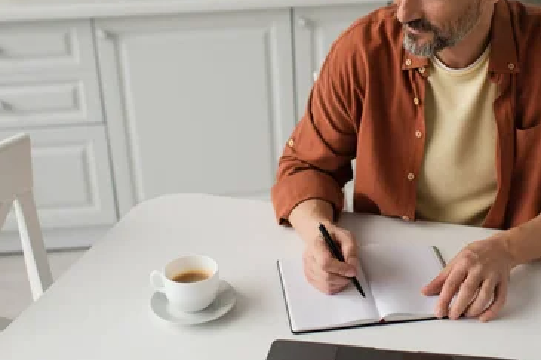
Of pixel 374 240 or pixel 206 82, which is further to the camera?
pixel 206 82

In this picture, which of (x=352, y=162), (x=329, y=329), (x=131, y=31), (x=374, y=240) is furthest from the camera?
(x=131, y=31)

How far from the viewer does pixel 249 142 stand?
276cm

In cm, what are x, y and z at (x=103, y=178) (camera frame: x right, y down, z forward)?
(-54, -1, 278)

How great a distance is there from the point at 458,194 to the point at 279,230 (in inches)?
14.8

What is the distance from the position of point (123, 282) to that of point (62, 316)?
0.36 feet

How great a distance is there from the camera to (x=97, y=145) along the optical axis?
2733 mm

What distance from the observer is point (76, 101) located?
2671 millimetres

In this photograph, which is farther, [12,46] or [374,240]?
[12,46]

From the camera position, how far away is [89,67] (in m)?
2.61

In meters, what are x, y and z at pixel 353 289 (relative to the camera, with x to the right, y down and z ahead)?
(0.12, 0.16, 1.23)

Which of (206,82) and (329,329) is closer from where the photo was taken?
(329,329)

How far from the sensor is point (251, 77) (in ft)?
8.71

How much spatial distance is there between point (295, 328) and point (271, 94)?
1613mm

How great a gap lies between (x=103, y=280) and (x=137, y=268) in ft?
0.18

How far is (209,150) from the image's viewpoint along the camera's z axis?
109 inches

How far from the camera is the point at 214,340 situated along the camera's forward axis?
115 cm

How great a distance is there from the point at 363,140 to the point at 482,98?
9.0 inches

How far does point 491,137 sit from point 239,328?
63cm

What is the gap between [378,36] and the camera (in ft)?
4.97

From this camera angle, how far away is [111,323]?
46.9 inches

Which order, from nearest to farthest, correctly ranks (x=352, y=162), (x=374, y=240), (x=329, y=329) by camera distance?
(x=329, y=329), (x=374, y=240), (x=352, y=162)

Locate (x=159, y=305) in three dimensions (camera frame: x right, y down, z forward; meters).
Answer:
(-0.16, 0.18, 1.21)
